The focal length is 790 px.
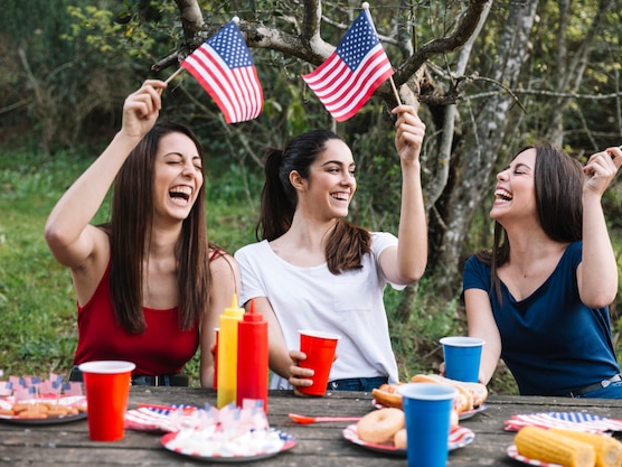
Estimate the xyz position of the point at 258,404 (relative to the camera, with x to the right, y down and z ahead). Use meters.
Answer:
(-0.12, 0.39, 1.79)

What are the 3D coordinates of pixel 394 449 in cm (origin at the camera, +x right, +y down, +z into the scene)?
(18, 47, 172)

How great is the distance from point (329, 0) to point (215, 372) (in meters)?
3.42

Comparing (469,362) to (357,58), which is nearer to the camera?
(469,362)

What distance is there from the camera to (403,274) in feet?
8.91

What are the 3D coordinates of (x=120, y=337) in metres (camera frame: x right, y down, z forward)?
(-0.64, 0.35, 2.62)

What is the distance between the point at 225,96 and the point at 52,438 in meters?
1.15

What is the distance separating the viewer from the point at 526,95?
622 centimetres

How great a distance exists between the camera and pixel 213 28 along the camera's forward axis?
3.09 m

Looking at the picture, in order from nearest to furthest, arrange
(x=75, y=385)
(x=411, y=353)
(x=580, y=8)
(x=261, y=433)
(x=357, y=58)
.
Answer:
1. (x=261, y=433)
2. (x=75, y=385)
3. (x=357, y=58)
4. (x=411, y=353)
5. (x=580, y=8)

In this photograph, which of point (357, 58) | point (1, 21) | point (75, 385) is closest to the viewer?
point (75, 385)

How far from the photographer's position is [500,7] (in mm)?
5615

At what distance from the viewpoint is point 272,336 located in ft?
8.92

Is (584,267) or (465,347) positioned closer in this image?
(465,347)

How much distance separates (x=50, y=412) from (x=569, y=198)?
6.44 ft

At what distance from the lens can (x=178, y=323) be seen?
2.65 meters

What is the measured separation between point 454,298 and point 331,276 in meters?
3.06

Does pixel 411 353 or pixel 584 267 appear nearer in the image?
pixel 584 267

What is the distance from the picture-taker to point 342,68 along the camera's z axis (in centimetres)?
271

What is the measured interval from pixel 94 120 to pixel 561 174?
1046 cm

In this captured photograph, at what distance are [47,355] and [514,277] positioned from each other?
3373mm

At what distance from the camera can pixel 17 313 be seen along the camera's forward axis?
5740 millimetres

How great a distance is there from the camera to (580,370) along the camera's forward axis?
9.21ft
